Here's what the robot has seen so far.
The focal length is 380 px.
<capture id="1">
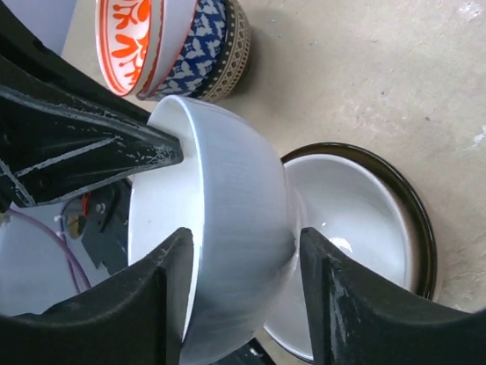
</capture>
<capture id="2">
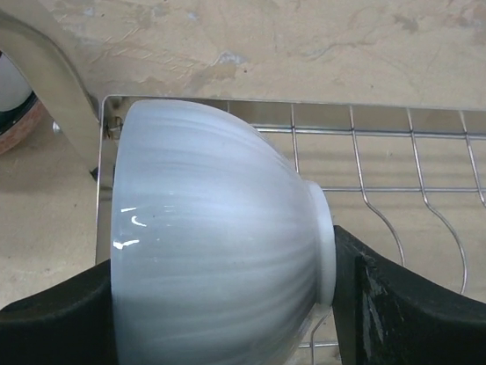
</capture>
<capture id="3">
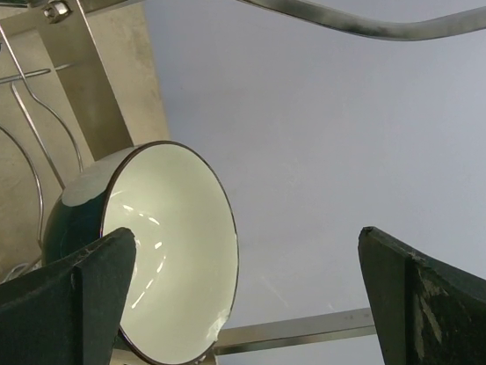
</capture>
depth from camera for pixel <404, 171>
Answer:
~496mm.
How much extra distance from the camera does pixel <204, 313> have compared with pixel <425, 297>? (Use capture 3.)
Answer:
~105mm.
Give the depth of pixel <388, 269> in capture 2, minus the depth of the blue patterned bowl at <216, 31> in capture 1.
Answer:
-192mm.
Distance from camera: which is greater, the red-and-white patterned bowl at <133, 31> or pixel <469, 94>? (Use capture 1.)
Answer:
The red-and-white patterned bowl at <133, 31>.
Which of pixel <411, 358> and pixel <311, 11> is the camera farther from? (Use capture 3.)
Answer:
Pixel <311, 11>.
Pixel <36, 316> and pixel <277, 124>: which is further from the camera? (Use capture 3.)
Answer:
Pixel <277, 124>.
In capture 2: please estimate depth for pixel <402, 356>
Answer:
~74mm.
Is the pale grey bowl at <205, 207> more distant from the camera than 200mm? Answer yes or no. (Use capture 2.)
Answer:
No.
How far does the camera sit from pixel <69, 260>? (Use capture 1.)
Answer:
~572mm.
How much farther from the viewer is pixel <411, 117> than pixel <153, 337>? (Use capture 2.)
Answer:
~139mm.
